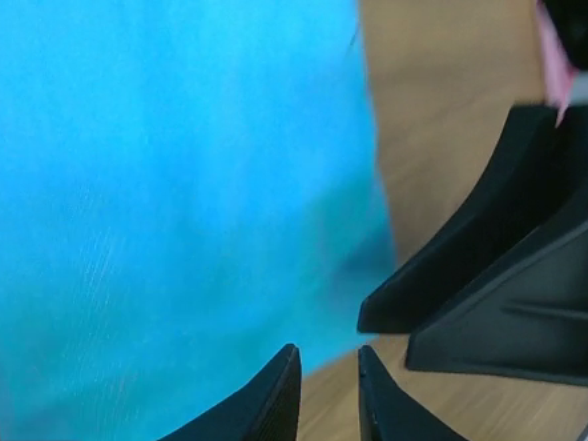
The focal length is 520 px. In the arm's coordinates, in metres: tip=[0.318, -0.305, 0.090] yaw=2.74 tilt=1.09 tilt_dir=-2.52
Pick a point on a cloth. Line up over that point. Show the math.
Cloth: at (153, 201)
Going straight down, the gripper lands at: (205, 340)
Offset right in the picture ≈ -0.021 m
Offset up in the picture ≈ 0.050 m
Picture right, in the arm's axes = (cos(yaw), sin(yaw)) = (cos(2.74), sin(2.74)) = (-0.920, 0.391)
Picture up, in the arm's axes = (-sin(yaw), cos(yaw)) = (-0.391, -0.920)
Move = offset right × picture right + offset up × picture up = -0.021 × (-0.920, 0.391) + 0.050 × (-0.391, -0.920) = (0.000, -0.054) m
Target = tip + move = (0.318, -0.305) + (0.000, -0.054) = (0.318, -0.359) m
Length of the move = √(0.000² + (-0.054)²) = 0.054 m
Lined up to begin with (within 0.02 m)? 0.054 ≥ 0.02, so no
